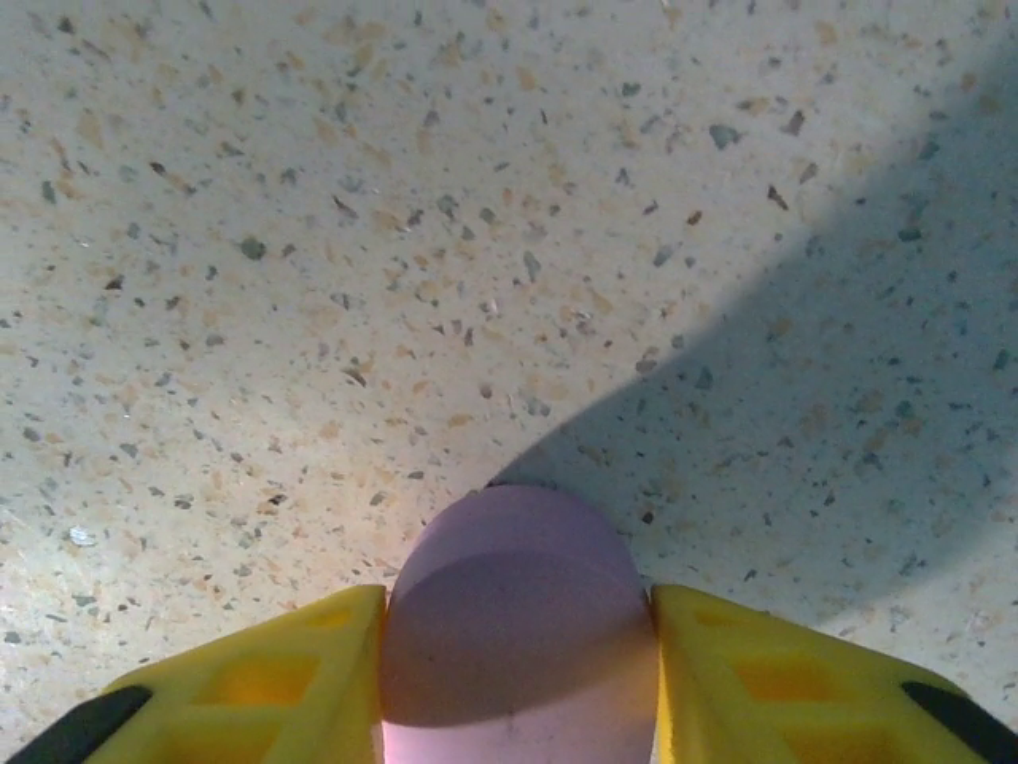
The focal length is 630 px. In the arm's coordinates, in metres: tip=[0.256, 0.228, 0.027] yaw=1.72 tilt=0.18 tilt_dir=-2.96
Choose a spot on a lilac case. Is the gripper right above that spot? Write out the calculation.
Lilac case: at (517, 613)
Where the gripper would land: (520, 619)
Gap right in the picture ≈ 0.000 m
Gap up in the picture ≈ 0.008 m
Picture right, in the arm's axes = (cos(yaw), sin(yaw)) = (cos(1.72), sin(1.72)) = (-0.149, 0.989)
Picture up, in the arm's axes = (-sin(yaw), cos(yaw)) = (-0.989, -0.149)
Move = gap right × picture right + gap up × picture up = 0.000 × (-0.149, 0.989) + 0.008 × (-0.989, -0.149) = (-0.008, -0.001) m
Target = tip + move = (0.256, 0.228) + (-0.008, -0.001) = (0.248, 0.227) m
Distance to move = √((-0.008)² + (-0.001)²) = 0.008 m
Lined up (within 0.02 m)? 0.008 < 0.02, so yes
